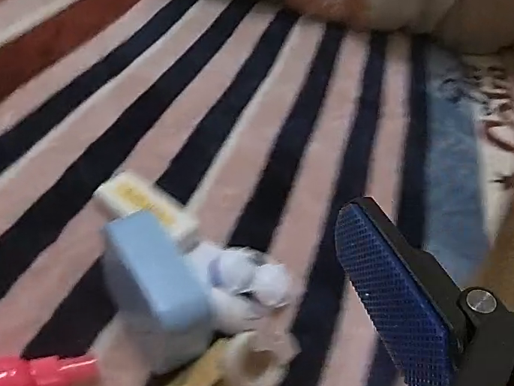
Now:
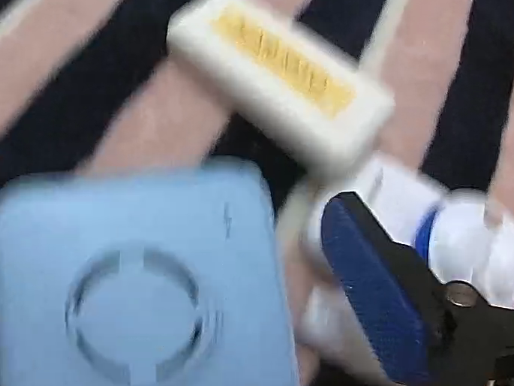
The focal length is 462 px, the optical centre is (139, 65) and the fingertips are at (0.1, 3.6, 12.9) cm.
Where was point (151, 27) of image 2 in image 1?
[82, 185]
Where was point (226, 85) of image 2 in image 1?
[119, 212]
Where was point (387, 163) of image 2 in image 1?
[204, 241]
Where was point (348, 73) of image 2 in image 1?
[176, 212]
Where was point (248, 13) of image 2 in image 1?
[132, 183]
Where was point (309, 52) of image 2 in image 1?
[159, 202]
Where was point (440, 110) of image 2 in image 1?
[236, 220]
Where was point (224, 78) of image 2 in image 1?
[117, 213]
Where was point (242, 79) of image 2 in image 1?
[126, 214]
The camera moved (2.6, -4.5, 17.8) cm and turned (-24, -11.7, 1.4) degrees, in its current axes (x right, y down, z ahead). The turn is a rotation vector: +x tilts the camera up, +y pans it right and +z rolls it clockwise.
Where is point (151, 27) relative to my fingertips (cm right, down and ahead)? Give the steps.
In image 1: (82, 185)
Lens distortion: too large to triangulate
Estimated depth ≈ 18.7 cm
Right of the camera = (x − centre x) × depth ÷ focal length = (151 − 139) × 18.7 ÷ 462 = 0.5 cm
Down from the camera = (y − centre y) × depth ÷ focal length = (27 − 65) × 18.7 ÷ 462 = -1.5 cm
Offset = (right, down, depth) − fingertips = (0.5, -1.5, 18.7) − (0.1, 3.6, 12.9) = (0.4, -5.1, 5.8) cm
Between the fingers? no
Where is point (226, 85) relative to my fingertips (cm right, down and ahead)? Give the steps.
In image 1: (119, 212)
Lens distortion: too large to triangulate
Estimated depth ≈ 15.6 cm
Right of the camera = (x − centre x) × depth ÷ focal length = (226 − 139) × 15.6 ÷ 462 = 2.9 cm
Down from the camera = (y − centre y) × depth ÷ focal length = (85 − 65) × 15.6 ÷ 462 = 0.7 cm
Offset = (right, down, depth) − fingertips = (2.9, 0.7, 15.6) − (0.1, 3.6, 12.9) = (2.8, -2.9, 2.7) cm
Between the fingers? no
